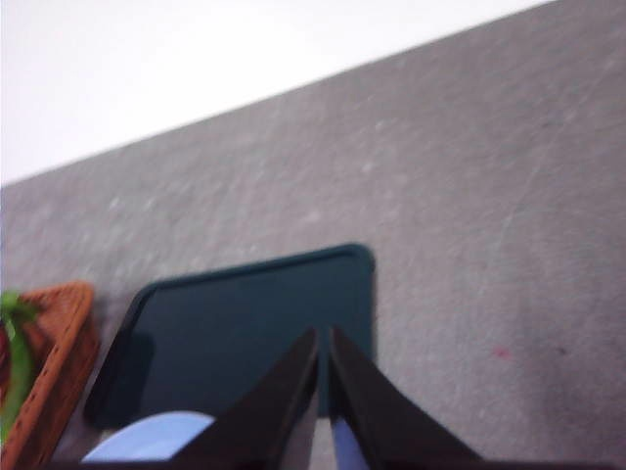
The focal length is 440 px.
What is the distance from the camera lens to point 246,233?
1.650 ft

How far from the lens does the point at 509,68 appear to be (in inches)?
21.33

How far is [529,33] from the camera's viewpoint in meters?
0.58

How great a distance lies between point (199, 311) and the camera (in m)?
0.43

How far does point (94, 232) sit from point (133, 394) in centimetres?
33.1

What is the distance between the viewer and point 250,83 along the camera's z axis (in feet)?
2.41

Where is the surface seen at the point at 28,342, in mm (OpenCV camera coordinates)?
(-297, 110, 451)

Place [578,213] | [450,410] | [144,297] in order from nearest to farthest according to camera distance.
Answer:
1. [450,410]
2. [578,213]
3. [144,297]

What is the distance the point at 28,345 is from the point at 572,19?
2.419ft

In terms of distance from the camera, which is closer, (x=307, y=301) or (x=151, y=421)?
(x=151, y=421)

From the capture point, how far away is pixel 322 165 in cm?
54.5

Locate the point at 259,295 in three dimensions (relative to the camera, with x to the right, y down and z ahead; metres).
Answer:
(-0.059, 0.058, 0.420)

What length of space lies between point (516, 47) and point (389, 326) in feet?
1.40

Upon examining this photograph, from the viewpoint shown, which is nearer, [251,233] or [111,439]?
[111,439]

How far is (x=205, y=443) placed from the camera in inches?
2.74

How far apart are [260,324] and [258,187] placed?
0.22m

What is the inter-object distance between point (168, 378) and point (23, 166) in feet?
2.38

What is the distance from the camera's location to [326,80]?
0.71 metres

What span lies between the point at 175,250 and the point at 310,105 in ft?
0.99

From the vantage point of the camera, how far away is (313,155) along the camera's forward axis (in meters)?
0.57

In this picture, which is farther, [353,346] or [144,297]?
[144,297]

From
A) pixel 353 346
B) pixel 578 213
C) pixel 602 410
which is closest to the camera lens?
pixel 353 346

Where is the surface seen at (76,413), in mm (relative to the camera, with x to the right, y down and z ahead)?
(-222, 163, 404)
